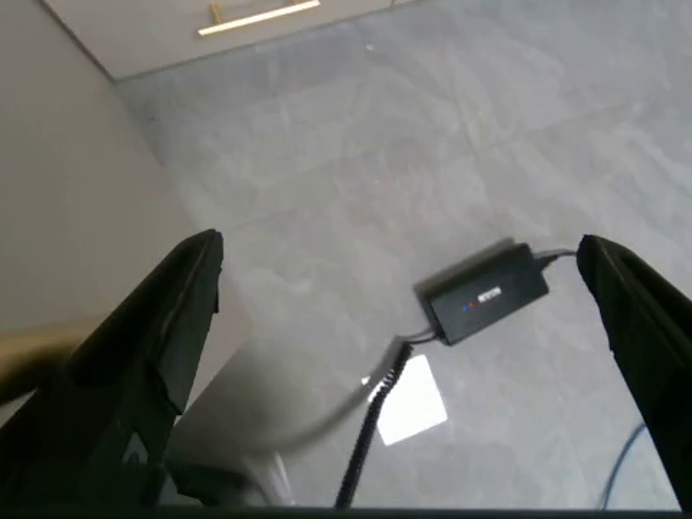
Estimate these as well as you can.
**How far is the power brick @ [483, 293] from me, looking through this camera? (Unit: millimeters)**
800

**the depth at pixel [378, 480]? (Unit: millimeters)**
804

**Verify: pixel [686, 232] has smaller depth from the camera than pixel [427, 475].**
No

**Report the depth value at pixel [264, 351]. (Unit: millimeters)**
763

